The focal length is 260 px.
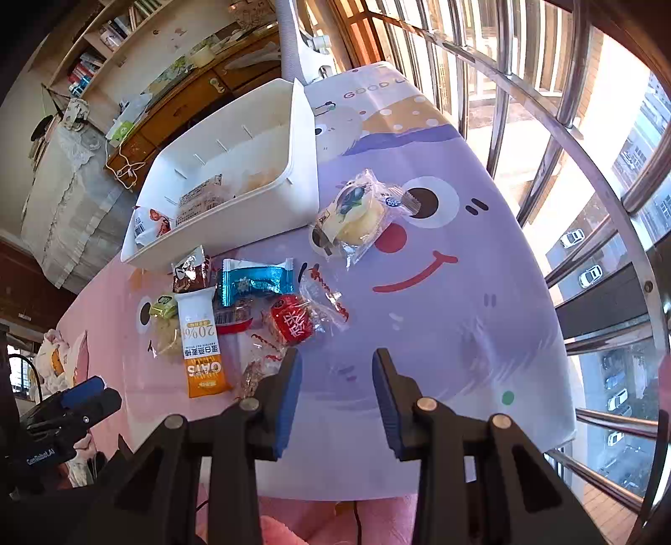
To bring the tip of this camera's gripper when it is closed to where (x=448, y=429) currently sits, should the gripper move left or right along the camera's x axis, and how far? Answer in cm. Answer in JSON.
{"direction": "right", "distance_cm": 3.3}

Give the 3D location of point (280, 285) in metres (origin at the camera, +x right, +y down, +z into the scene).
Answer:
(-0.056, -0.003, 0.252)

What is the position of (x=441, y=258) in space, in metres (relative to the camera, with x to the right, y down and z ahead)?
(0.098, -0.028, 0.224)

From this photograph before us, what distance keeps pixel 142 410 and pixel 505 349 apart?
0.52 m

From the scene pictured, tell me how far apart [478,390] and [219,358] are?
0.843 ft

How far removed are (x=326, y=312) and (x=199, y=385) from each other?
0.522 ft

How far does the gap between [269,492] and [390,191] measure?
0.34 meters

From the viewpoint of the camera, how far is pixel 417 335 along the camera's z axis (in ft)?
0.70

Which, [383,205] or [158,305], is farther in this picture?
[158,305]

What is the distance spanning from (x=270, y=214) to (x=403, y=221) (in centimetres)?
13.5

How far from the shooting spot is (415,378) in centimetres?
20.3

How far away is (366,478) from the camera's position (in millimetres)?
187

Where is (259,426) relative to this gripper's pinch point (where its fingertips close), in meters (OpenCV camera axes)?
(-0.026, 0.009, -0.056)

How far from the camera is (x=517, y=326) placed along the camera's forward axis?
182mm

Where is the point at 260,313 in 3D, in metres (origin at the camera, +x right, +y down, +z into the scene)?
(-0.084, 0.028, 0.272)

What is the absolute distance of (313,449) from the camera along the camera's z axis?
21.2 centimetres

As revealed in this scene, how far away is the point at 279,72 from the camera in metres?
0.78

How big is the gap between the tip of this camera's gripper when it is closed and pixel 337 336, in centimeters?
10.7

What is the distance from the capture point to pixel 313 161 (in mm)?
292

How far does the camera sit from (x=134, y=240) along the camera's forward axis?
31.3 centimetres

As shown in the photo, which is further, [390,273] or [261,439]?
[390,273]

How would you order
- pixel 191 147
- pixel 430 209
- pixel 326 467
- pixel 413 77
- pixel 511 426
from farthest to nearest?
pixel 413 77 > pixel 191 147 > pixel 430 209 > pixel 326 467 > pixel 511 426

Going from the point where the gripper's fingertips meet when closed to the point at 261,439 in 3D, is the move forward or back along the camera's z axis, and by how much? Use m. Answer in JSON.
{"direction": "back", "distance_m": 0.062}

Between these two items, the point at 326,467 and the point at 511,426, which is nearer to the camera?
the point at 511,426

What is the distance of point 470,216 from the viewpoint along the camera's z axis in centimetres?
22.4

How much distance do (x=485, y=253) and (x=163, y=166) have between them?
0.55m

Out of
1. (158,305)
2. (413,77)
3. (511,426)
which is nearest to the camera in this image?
(511,426)
